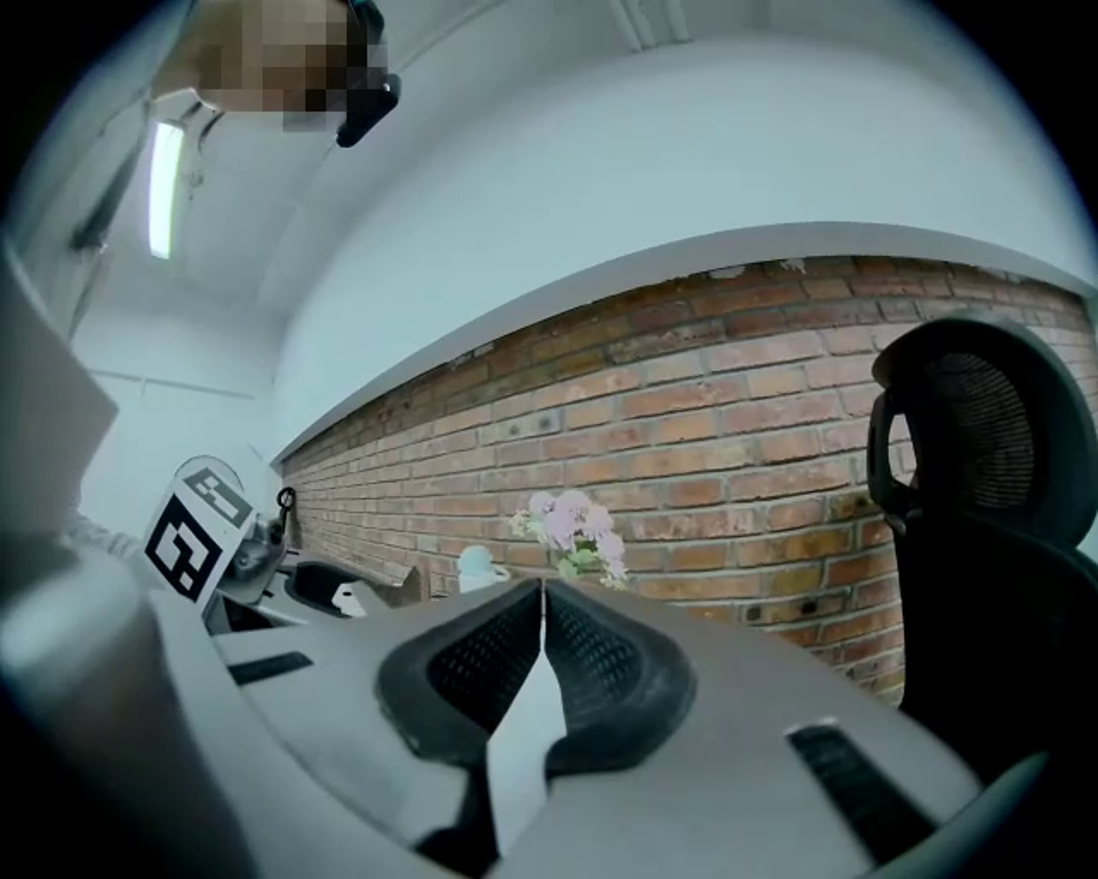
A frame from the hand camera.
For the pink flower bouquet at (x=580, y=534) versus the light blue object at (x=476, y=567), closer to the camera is the pink flower bouquet.
